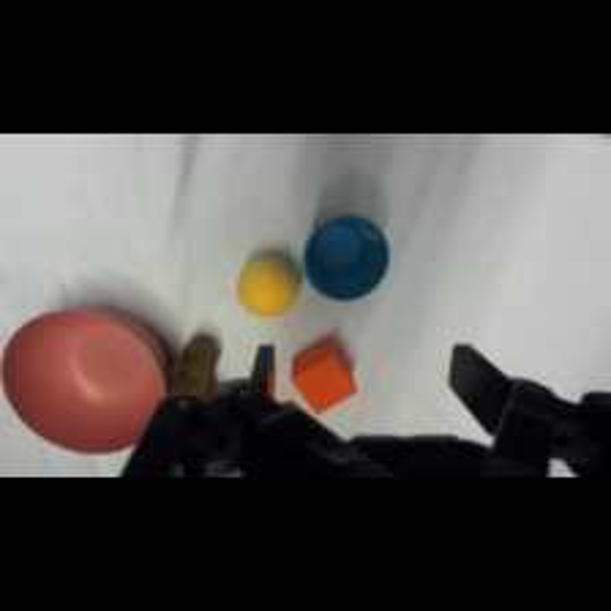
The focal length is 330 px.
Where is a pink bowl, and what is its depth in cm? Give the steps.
Location: (88, 383)
Endpoints: (84, 312), (84, 451)
Span in pixels = 451 − 312 = 139 px
Real span ≈ 16.6 cm
Depth = focal length × real span / span in pixels = 330 × 16.6 / 139 = 39.4 cm
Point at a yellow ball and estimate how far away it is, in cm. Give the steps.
Location: (265, 285)
Endpoints: (238, 286), (298, 286)
Span in pixels = 298 − 238 = 60 px
Real span ≈ 6.2 cm
Depth = focal length × real span / span in pixels = 330 × 6.2 / 60 = 34.1 cm
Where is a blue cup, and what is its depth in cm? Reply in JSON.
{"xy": [347, 257], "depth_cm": 38.2}
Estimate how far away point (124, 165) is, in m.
0.350
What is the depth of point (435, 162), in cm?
35.7
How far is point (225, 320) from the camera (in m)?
0.404
